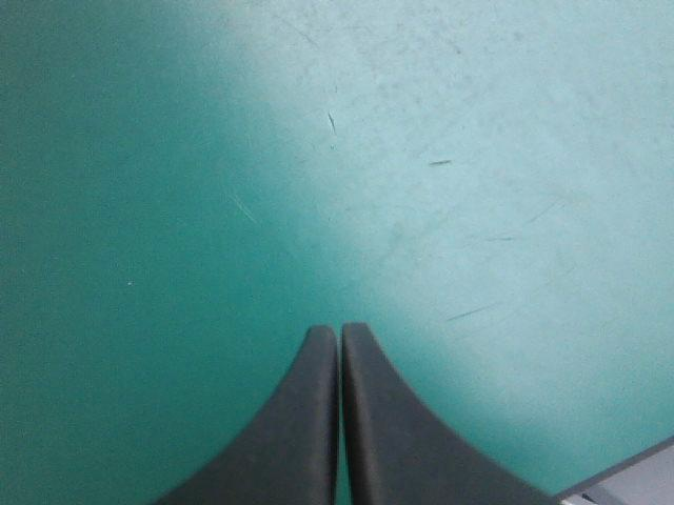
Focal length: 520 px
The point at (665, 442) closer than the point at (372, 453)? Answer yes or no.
no
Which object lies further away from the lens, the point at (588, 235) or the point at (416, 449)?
Farther: the point at (588, 235)
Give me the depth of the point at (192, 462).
Looks like 20.4 centimeters.
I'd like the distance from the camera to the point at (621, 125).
Estimated at 20.7 centimeters.
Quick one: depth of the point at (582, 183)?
It's 20.5 centimeters away.
